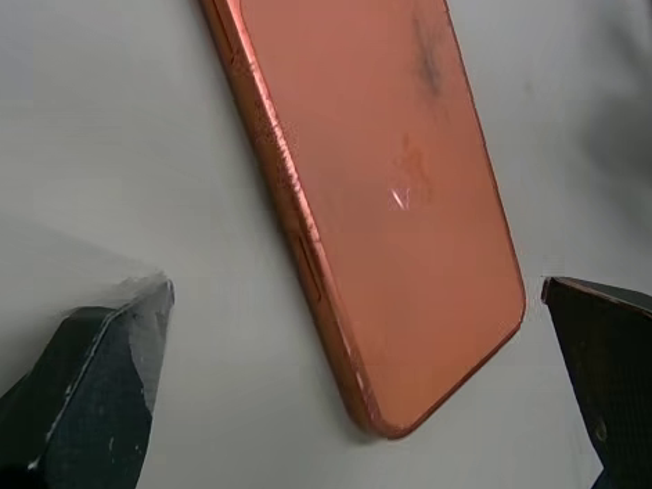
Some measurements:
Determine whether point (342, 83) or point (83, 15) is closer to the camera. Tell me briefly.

Looks like point (83, 15).

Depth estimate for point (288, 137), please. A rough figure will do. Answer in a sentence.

The depth is 11 cm.

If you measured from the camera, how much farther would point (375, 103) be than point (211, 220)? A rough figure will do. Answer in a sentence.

Point (375, 103) is farther by 2 cm.

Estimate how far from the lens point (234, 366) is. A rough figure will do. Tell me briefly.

Around 11 cm.

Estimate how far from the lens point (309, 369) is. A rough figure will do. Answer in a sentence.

Its depth is about 12 cm.

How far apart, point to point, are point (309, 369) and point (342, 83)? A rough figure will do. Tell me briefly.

Just about 6 cm.

